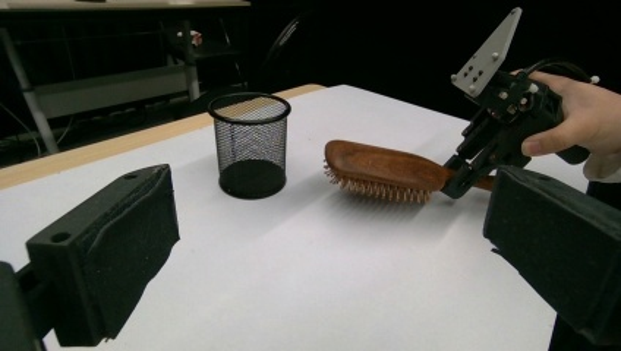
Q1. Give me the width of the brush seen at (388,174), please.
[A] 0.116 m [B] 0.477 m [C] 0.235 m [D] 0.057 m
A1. D

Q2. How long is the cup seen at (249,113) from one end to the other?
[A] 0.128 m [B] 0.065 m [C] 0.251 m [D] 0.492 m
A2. A

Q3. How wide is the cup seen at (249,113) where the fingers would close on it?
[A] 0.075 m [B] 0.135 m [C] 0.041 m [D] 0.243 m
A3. A

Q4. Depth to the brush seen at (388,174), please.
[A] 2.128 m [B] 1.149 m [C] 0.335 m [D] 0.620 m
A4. C

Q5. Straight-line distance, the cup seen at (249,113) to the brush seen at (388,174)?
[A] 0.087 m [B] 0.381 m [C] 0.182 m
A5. C

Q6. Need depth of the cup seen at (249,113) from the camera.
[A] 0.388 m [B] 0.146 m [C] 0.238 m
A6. A

